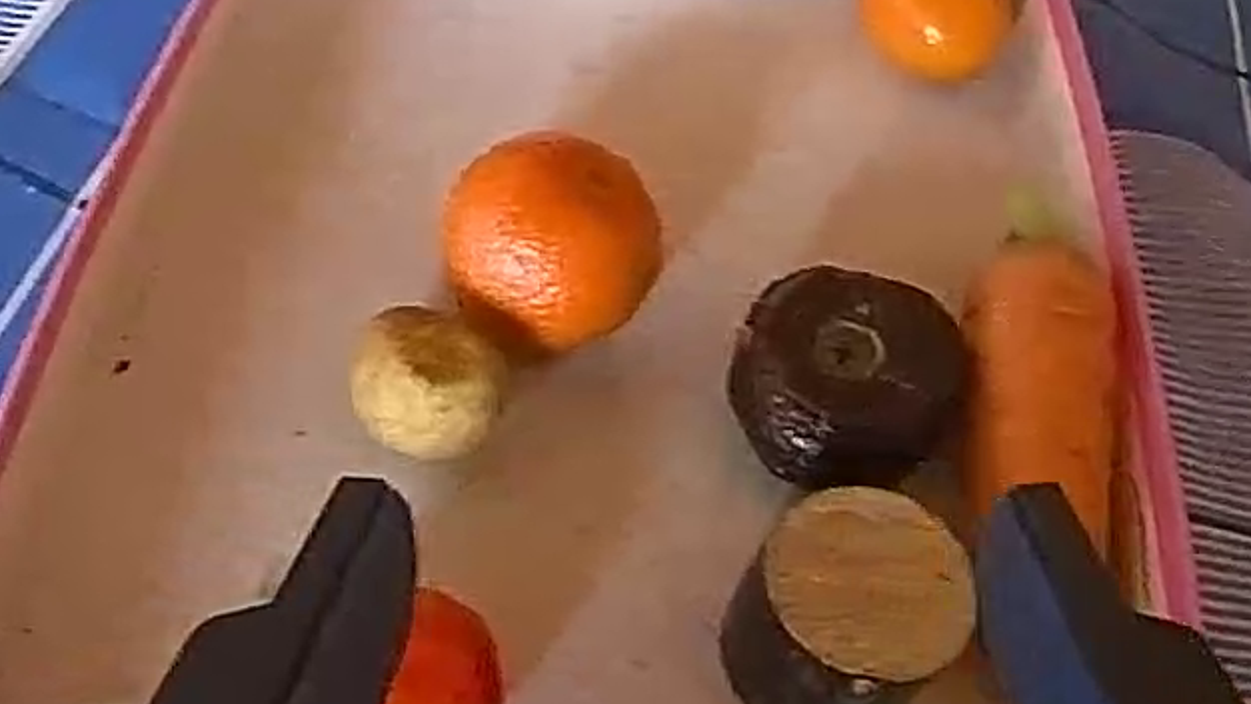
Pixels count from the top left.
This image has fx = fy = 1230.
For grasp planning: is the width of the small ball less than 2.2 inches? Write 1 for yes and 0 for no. 1
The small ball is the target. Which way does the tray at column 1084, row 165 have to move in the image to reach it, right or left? left
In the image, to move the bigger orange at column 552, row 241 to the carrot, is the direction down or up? down
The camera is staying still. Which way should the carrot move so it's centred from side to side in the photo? left
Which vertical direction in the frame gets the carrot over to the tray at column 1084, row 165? up
